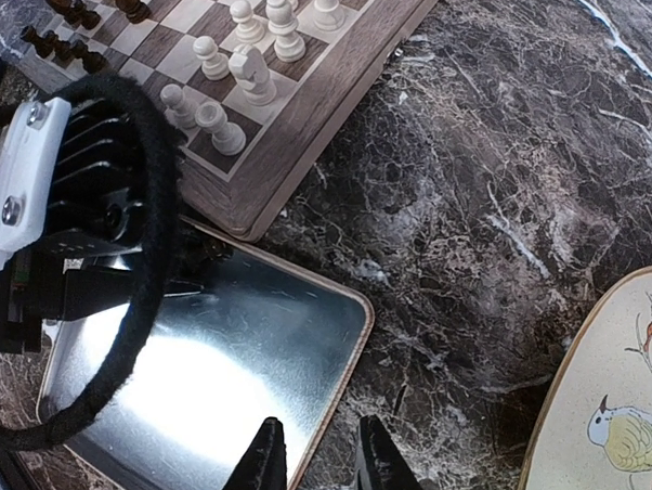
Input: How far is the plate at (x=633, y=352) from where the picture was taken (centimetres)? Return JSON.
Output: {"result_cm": 15.2}
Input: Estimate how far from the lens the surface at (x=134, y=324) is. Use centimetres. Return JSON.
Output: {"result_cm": 6.4}
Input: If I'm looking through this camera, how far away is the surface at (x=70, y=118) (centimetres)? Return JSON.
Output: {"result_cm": 6.6}
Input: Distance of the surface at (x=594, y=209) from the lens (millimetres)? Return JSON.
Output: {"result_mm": 179}
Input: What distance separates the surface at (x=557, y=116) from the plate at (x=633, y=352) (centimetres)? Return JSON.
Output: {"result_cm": 14.7}
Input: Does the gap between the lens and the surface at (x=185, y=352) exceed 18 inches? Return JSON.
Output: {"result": false}
